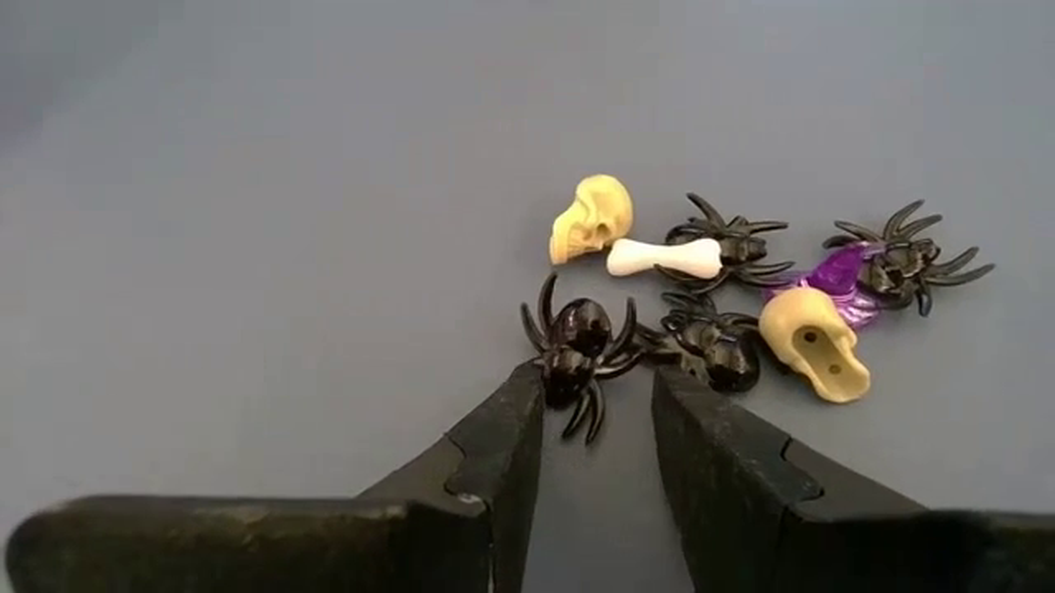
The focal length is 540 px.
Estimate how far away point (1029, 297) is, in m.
0.12
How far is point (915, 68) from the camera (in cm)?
15.3
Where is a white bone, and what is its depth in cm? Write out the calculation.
Position in the image: (694, 257)
Edges: (607, 258), (719, 258)
Span in the image = 719 - 607 = 112 px
Physical span: about 2.4 cm
Depth = focal length * physical span / span in the image = 540 * 2.4 / 112 = 11.6 cm
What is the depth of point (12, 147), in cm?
16.0
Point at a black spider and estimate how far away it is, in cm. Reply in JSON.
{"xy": [584, 356], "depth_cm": 11.2}
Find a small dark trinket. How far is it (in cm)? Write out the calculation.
Position in the image: (712, 343)
Edges: (663, 318), (759, 366)
Span in the image = sqrt((759 - 663)^2 + (366 - 318)^2) = 107 px
Physical span: about 2.2 cm
Depth = focal length * physical span / span in the image = 540 * 2.2 / 107 = 11.1 cm
